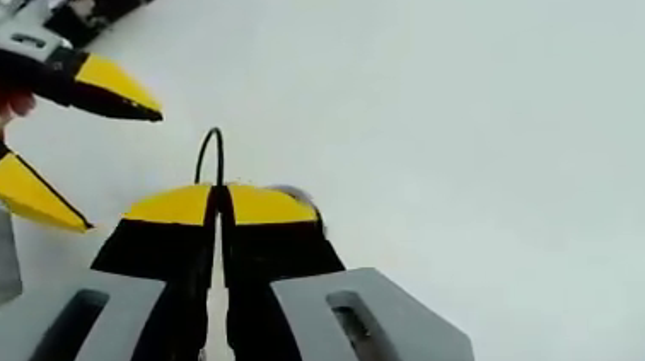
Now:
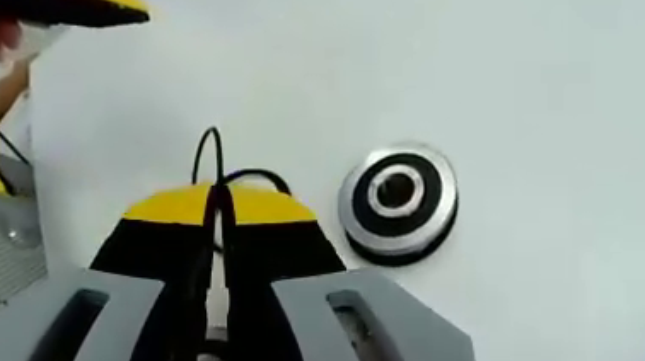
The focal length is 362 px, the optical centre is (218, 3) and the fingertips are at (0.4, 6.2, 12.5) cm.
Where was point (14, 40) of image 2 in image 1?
[26, 109]
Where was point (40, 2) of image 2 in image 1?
[51, 82]
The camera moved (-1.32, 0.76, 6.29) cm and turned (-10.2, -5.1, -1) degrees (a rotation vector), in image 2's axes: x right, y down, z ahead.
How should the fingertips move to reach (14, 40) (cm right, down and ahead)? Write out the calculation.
Match in image 1: (26, 109)
Lens distortion: too large to triangulate
Depth by eye ≈ 21.5 cm
Right of the camera ≈ -13.7 cm
Down from the camera ≈ 2.4 cm
Offset = (right, down, depth) - fingertips = (-13.7, 2.4, 21.5) - (0.4, 6.2, 12.5) = (-14.1, -3.8, 9.0) cm
Would the fingertips close on that exact spot? no
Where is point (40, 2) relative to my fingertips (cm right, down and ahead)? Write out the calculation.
Match in image 1: (51, 82)
Lens distortion: too large to triangulate
Depth by eye ≈ 17.8 cm
Right of the camera ≈ -9.6 cm
Down from the camera ≈ -0.1 cm
Offset = (right, down, depth) - fingertips = (-9.6, -0.1, 17.8) - (0.4, 6.2, 12.5) = (-10.0, -6.3, 5.3) cm
Would the fingertips close on that exact spot? no
